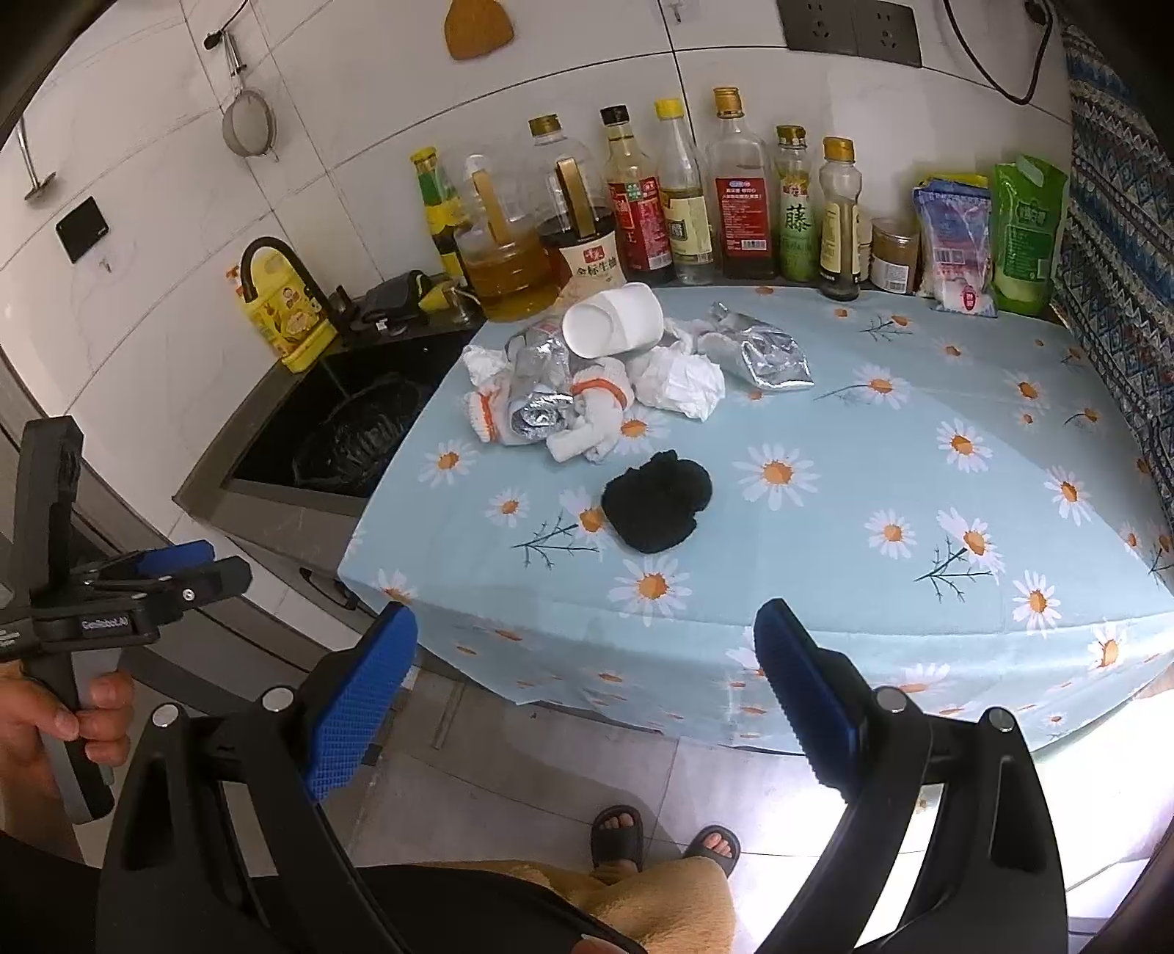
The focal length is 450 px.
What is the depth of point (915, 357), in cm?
35.7
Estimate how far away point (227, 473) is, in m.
0.595
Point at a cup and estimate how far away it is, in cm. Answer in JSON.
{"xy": [613, 320], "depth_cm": 37.5}
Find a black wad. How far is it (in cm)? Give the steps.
Position in the image: (657, 500)
Opposite edges: (615, 531), (707, 471)
Size in the image = √((707 - 615)² + (531 - 471)²) = 110 px
Physical size ≈ 7.7 cm
Distance = focal length · physical size / size in the image = 450 · 7.7 / 110 = 31.5 cm
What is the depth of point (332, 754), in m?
0.067
